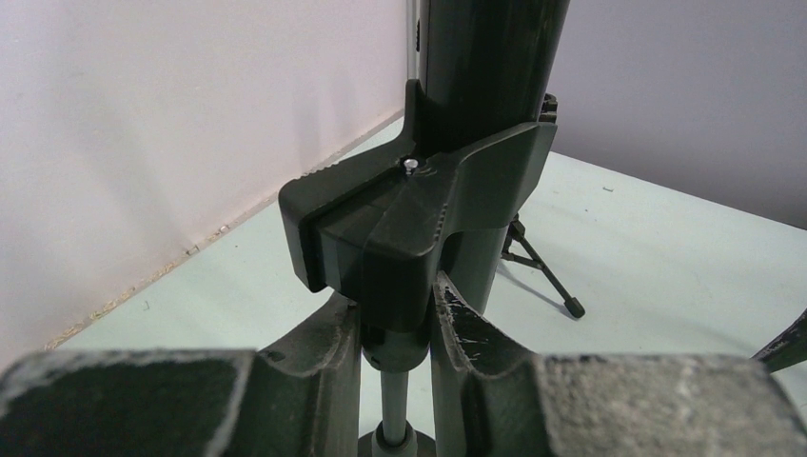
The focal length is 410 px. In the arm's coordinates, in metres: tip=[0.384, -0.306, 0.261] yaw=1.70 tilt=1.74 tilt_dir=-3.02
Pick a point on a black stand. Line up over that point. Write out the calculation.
Black stand: pixel (576, 309)
Going straight down, the gripper lands at: (402, 281)
Gap right in the picture ≈ 0.174 m
Gap up in the picture ≈ 0.172 m (as if seen from straight overhead; perspective puts the point's pixel below the landing spot)
Picture right, in the arm's axes = (cos(yaw), sin(yaw)) = (cos(1.70), sin(1.70)) = (-0.129, 0.992)
Picture up, in the arm's axes = (-sin(yaw), cos(yaw)) = (-0.992, -0.129)
Move = gap right × picture right + gap up × picture up = 0.174 × (-0.129, 0.992) + 0.172 × (-0.992, -0.129) = (-0.193, 0.150) m
Target = tip + move = (0.384, -0.306) + (-0.193, 0.150) = (0.191, -0.156) m
Length of the move = √((-0.193)² + 0.150²) = 0.244 m
Lined up before the move (within 0.02 m)? 0.244 ≥ 0.02, so no
